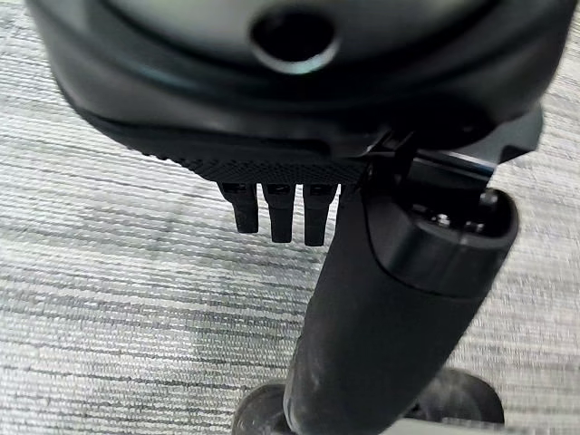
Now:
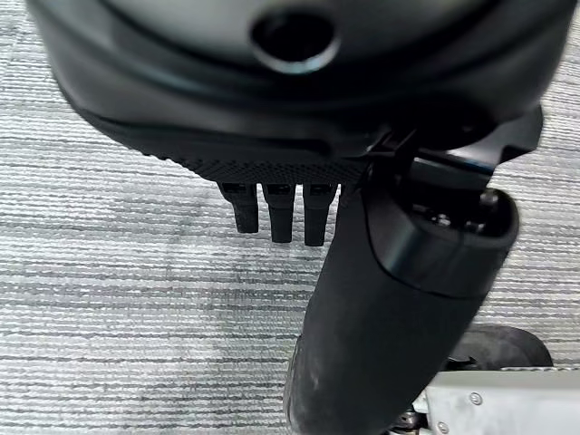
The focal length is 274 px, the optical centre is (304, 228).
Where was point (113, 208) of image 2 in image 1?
[82, 216]
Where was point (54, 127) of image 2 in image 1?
[35, 127]
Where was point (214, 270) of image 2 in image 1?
[176, 288]
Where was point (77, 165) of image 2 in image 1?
[52, 168]
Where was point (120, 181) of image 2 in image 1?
[92, 189]
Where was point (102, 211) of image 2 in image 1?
[70, 218]
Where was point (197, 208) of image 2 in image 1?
[167, 224]
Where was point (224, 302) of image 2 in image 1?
[182, 323]
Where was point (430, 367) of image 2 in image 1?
on the gripper
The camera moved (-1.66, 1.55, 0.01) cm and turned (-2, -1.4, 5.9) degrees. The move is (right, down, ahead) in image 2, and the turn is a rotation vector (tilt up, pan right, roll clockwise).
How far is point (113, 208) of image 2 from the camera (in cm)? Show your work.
In image 1: (82, 216)
Lens distortion: small
Without the rotation = (82, 216) rotated by (2, 1.4, -5.9) degrees = (92, 229)
Shift in x = 92 - 113 = -21 px
Pixels from centre = 92 - 304 = -212 px
Depth = (focal length · move right - pixels from centre · move ahead) / shift = (274 · (-1.66) - (-212) · 0.01) / (-21) = (-454.84 - (-2.12)) / (-21) = -452.72 / (-21) = 21.6 cm
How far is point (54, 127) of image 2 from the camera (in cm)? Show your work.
In image 1: (35, 127)
Lens distortion: small
Without the rotation = (35, 127) rotated by (2, 1.4, -5.9) degrees = (36, 146)
Shift in y = 146 - 127 = 19 px
Pixels from centre = 146 - 228 = -82 px
Depth = (focal length · move down - pixels from centre · move ahead) / shift = (274 · 1.55 - (-82) · 0.01) / 19 = (424.7 - (-0.82)) / 19 = 425.52 / 19 = 22.4 cm
